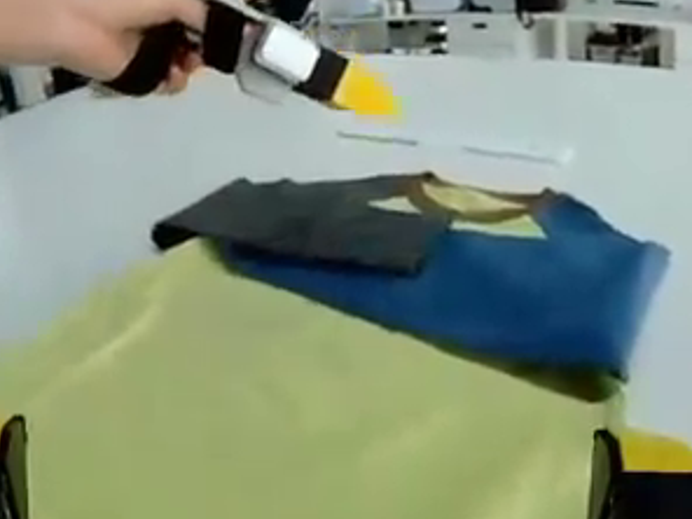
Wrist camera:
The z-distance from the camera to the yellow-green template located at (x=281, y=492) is 19.9 centimeters.
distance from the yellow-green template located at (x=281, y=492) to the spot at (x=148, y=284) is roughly 21.2 centimeters
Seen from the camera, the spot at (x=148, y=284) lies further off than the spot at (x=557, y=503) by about 18.0 centimeters.
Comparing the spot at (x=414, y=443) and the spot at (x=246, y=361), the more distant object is the spot at (x=246, y=361).
